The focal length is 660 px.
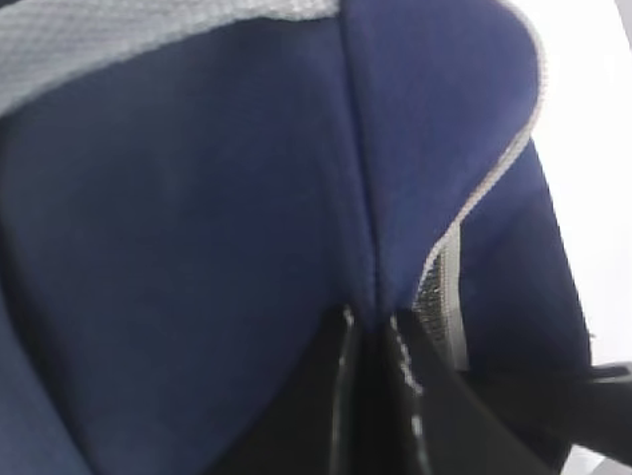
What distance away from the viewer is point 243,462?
7.4 cm

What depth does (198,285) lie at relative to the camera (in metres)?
0.123

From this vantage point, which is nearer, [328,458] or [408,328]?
[328,458]

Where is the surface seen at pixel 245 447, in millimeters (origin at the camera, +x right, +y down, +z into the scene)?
(-8, 24, 78)

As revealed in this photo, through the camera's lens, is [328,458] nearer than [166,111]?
Yes

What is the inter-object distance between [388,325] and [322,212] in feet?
0.072

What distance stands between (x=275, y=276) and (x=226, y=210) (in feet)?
0.048

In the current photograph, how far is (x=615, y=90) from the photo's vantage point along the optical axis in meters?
0.726

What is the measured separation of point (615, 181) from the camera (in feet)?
2.220

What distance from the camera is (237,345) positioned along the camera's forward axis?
0.404ft

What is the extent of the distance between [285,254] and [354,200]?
1.7 cm

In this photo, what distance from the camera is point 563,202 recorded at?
23.43 inches

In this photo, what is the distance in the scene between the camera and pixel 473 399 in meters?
0.087

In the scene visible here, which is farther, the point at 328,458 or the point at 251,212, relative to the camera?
the point at 251,212

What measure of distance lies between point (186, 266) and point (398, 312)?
40 millimetres

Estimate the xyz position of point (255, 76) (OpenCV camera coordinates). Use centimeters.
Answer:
(-1.0, -2.8, 11.3)

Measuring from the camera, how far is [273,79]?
112 mm

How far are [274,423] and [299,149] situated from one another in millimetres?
48

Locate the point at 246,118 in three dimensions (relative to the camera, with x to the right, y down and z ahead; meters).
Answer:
(-0.012, -0.021, 0.115)

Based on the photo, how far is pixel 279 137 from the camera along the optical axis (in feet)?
0.372

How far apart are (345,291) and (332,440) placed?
0.122ft
